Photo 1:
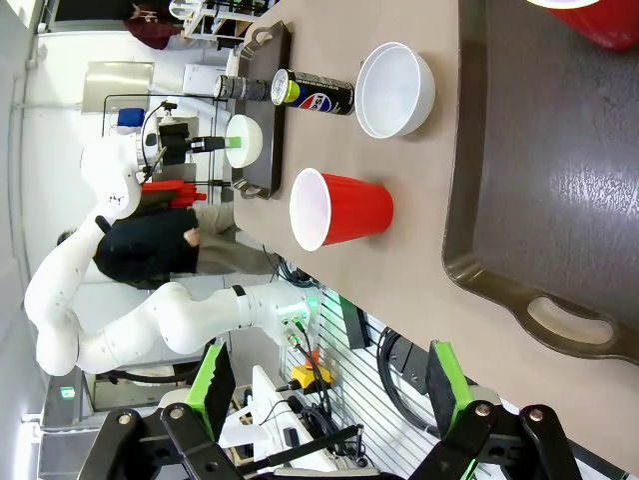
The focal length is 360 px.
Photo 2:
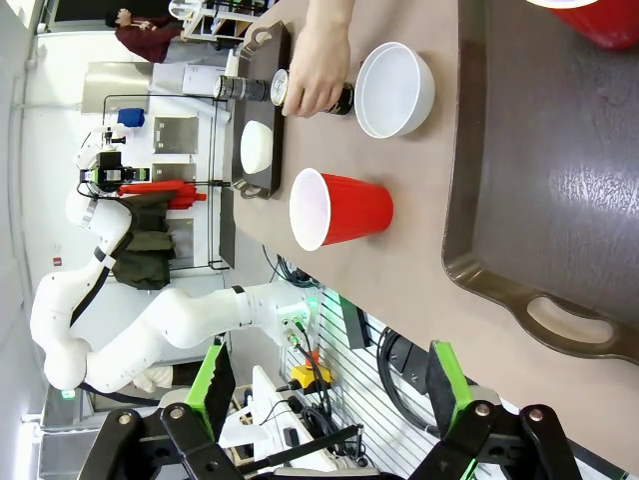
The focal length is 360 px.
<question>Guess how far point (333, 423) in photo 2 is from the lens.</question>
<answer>around 0.86m</answer>
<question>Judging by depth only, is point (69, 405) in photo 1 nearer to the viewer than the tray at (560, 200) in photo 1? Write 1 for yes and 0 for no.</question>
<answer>0</answer>
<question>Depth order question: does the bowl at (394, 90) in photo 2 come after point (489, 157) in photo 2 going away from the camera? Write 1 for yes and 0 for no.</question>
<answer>1</answer>
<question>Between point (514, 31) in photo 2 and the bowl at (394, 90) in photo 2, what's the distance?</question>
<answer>around 0.18m</answer>
